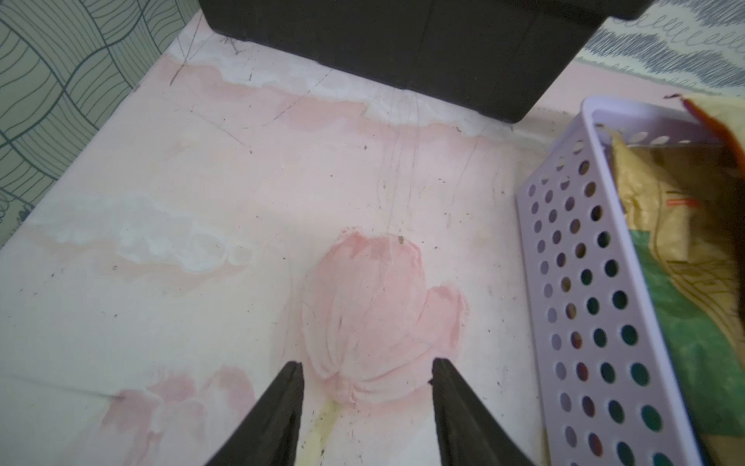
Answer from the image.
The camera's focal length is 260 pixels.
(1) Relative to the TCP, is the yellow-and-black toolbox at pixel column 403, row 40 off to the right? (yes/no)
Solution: yes
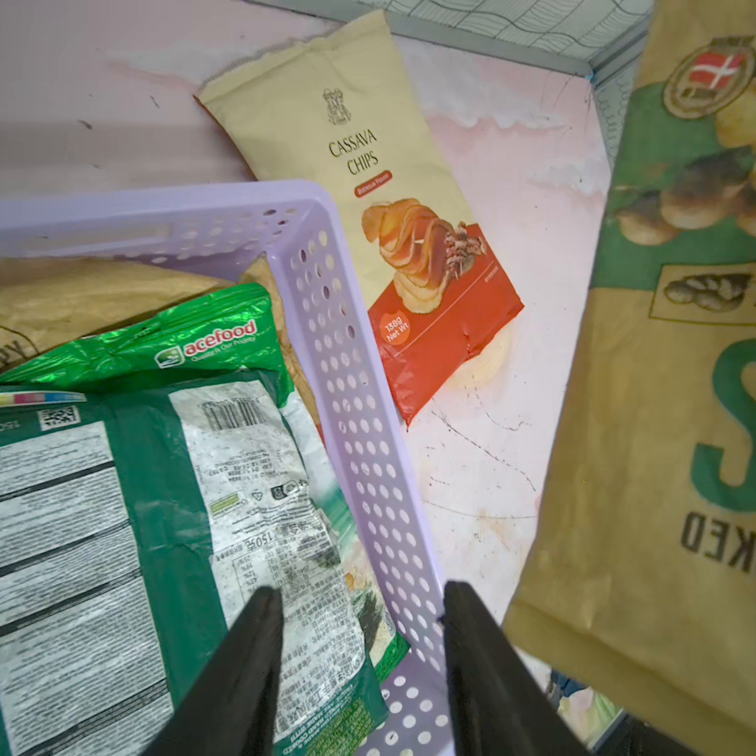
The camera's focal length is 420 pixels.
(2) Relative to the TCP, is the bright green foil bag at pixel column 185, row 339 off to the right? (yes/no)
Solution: no
